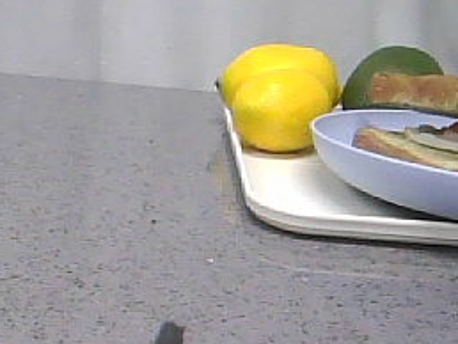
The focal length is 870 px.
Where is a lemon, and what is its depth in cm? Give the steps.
Location: (277, 103)
Endpoints: (231, 110), (329, 110)
Size in the image = 329 - 231 = 98 px
True size ≈ 6.6 cm
Depth = focal length * true size / size in the image = 870 * 6.6 / 98 = 58.6 cm
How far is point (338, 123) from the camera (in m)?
0.575
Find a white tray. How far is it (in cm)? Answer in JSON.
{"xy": [293, 192], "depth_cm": 52.2}
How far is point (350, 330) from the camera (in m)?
0.357
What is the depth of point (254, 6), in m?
0.756
